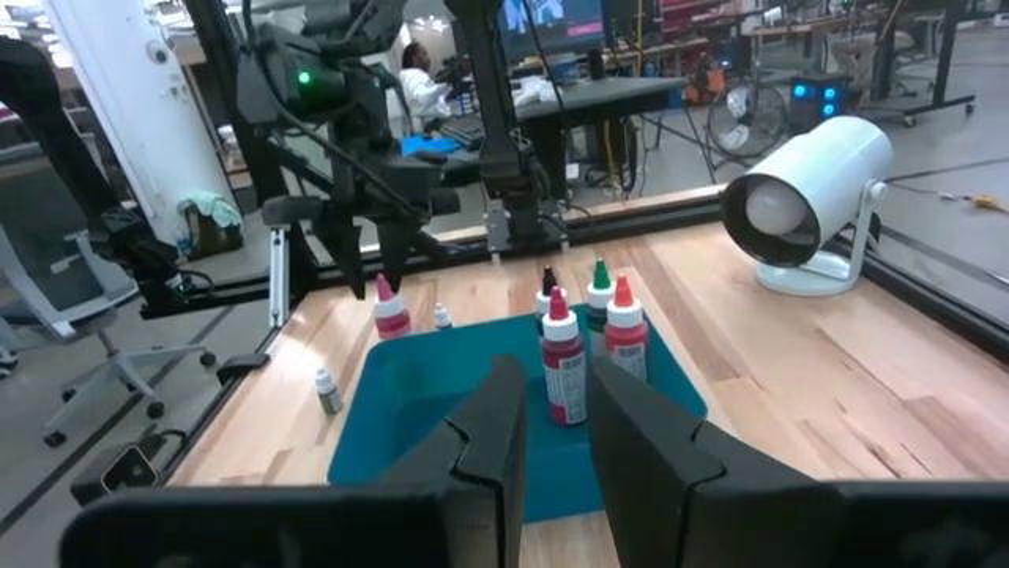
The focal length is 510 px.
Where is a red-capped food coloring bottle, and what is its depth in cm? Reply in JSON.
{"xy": [565, 365], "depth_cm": 40.6}
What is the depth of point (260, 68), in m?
0.388
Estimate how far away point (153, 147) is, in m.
3.678
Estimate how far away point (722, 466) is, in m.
0.061
